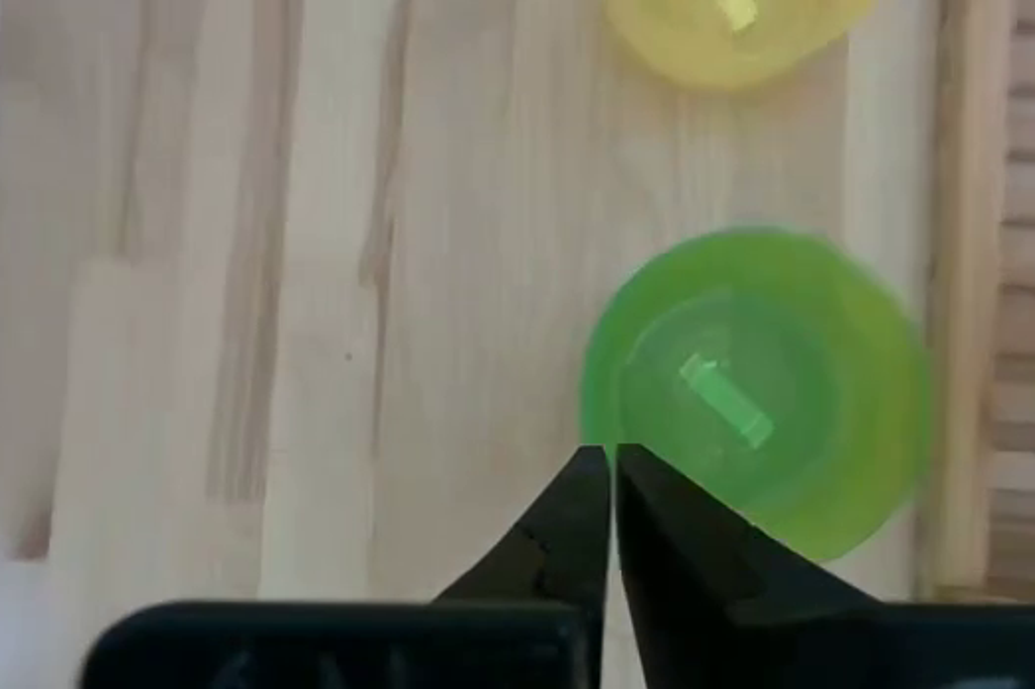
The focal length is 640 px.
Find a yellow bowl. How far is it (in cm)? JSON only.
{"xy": [721, 46], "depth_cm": 26.6}
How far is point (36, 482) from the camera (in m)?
0.28
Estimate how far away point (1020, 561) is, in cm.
24.8
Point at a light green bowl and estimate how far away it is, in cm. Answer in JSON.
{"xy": [754, 375], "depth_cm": 25.9}
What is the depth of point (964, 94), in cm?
25.0
